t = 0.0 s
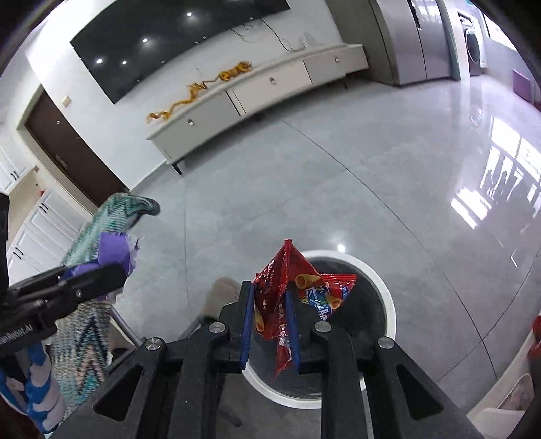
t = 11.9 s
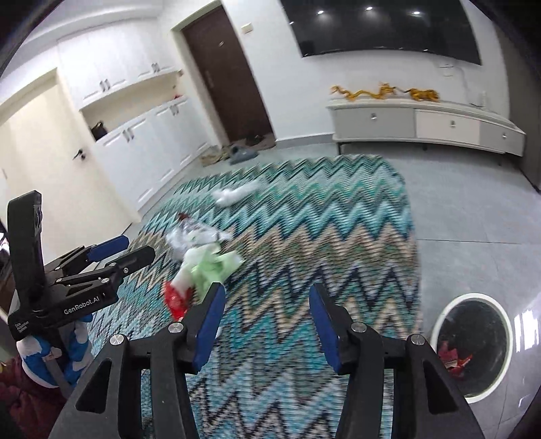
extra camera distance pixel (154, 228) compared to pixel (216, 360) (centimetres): 28
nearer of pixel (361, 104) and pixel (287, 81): pixel (361, 104)
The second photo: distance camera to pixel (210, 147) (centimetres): 261
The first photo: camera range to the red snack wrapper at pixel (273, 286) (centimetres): 12
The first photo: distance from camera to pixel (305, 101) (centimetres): 136
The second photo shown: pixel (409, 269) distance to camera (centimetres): 19
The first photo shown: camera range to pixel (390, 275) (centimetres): 50
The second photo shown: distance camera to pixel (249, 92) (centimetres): 210
